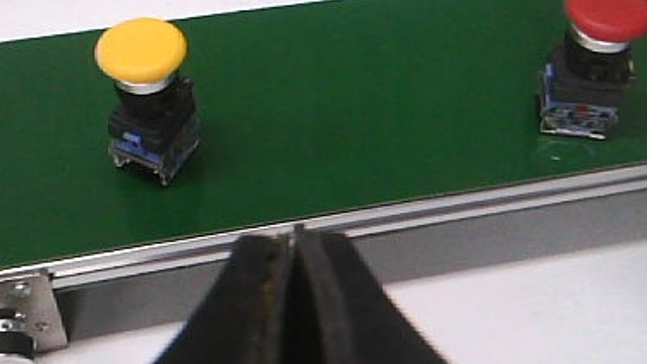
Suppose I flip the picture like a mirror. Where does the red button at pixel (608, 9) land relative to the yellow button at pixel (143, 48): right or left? Left.
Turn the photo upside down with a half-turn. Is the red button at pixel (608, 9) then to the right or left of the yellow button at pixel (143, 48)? Left.
